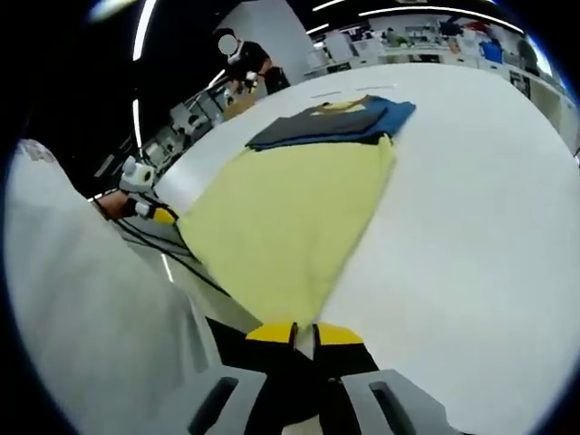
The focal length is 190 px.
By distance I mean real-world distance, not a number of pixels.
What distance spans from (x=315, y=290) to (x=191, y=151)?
134.6cm

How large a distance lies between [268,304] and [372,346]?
0.088 m

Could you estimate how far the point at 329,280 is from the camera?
138mm

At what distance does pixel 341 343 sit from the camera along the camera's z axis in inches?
3.13

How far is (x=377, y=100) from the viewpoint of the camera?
295 millimetres

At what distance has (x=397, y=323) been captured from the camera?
99 mm

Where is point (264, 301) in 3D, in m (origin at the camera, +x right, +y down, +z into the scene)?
(-0.030, 0.059, 0.154)

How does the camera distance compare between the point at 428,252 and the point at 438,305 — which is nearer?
the point at 438,305

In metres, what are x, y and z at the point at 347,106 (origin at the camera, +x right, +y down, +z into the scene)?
(0.100, -0.258, 0.329)

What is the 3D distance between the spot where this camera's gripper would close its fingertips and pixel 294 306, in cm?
1.8

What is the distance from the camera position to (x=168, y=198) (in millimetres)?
606

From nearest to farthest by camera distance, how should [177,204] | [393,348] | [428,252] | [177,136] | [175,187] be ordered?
[393,348]
[428,252]
[177,204]
[175,187]
[177,136]

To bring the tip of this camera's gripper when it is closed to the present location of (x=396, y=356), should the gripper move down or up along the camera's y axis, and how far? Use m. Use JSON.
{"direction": "down", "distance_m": 0.020}

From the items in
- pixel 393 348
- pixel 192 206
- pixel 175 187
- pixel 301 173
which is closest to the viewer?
pixel 393 348

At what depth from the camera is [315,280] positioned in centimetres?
14.4

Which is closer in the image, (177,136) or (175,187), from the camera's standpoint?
(175,187)

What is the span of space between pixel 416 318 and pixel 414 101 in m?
0.352

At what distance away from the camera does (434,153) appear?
6.19 inches

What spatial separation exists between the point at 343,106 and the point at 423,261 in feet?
1.192

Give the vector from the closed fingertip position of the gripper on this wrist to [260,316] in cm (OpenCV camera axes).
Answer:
(-4.3, 1.5, 1.8)

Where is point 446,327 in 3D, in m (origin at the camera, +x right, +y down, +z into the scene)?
(0.090, 0.059, 0.080)

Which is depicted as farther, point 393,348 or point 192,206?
point 192,206

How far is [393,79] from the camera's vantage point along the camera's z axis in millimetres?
377

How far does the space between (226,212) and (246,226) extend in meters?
0.069

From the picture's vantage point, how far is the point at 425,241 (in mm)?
119

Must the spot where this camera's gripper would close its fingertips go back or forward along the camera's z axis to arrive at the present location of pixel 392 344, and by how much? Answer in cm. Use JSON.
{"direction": "back", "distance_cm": 3.5}

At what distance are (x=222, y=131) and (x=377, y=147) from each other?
1004mm
